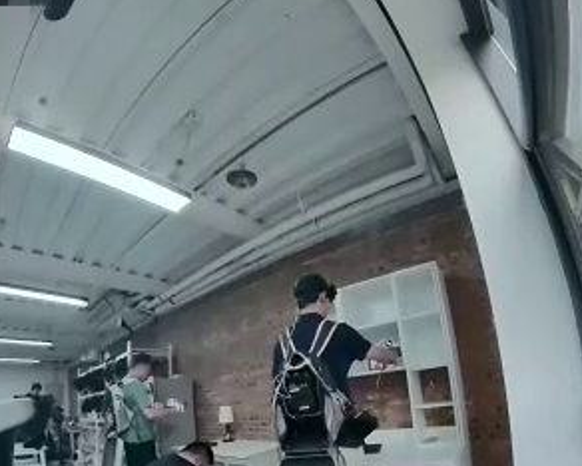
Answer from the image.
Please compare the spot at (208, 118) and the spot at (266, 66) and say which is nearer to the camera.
The spot at (266, 66).
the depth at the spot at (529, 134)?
84 centimetres.
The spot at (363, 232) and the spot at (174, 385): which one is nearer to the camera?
The spot at (363, 232).
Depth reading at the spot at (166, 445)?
272 centimetres.
